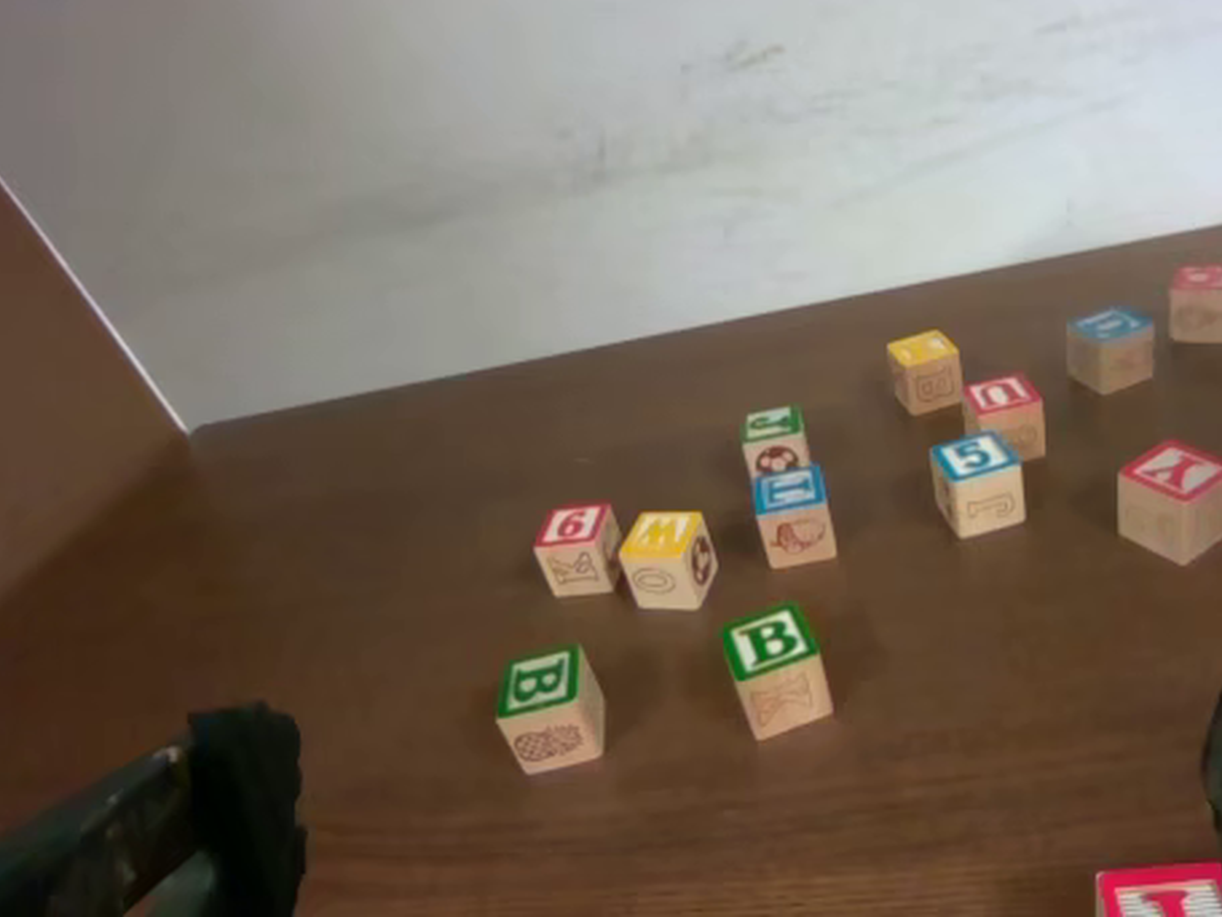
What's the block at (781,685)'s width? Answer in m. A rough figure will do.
about 0.03m

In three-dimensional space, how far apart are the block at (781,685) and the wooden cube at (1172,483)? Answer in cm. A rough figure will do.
about 16cm

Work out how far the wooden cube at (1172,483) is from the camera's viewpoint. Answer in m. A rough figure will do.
about 0.32m

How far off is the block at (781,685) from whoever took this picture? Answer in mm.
about 297mm

